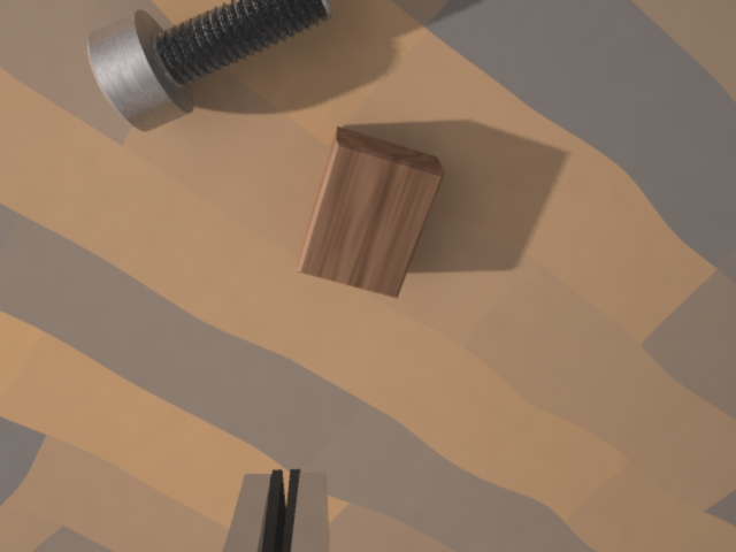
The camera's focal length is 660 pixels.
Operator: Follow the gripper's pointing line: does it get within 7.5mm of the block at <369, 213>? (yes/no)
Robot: no
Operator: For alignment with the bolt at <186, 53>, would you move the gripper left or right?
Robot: left
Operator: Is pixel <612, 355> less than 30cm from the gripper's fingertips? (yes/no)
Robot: yes
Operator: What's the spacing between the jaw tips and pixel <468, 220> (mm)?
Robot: 97mm
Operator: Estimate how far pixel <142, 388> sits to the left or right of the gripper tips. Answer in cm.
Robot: left: 5.2cm
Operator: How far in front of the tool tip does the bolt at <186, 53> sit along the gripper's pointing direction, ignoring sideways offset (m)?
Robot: 0.075m
